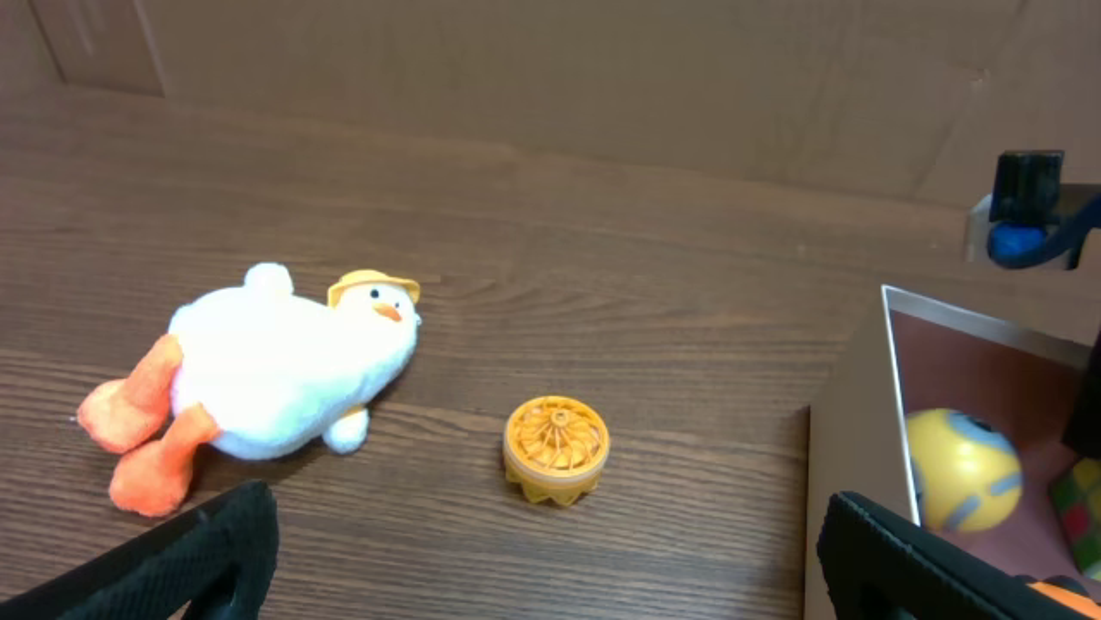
Q: Turned a quarter turn counterclockwise, would the white plush duck sit above the round yellow lattice toy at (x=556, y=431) in the picture?
A: no
Q: If you slide a sheet of paper down over the printed photo from its top edge, which of the yellow-and-blue ball or the white plush duck gets hidden first?
A: the white plush duck
Q: To shift a digital zoom from framing the yellow-and-blue ball to framing the round yellow lattice toy, which horizontal direction must the view pan in the image, right or left?
A: left
Q: Someone sharing the camera's viewpoint is told to glance toward the yellow-and-blue ball. With 12 o'clock straight ahead, should they glance nearer 3 o'clock or 9 o'clock?
A: 3 o'clock
Q: Suppose the planner flips the frame vertically. Which side, left or right, holds the white plush duck?
A: left
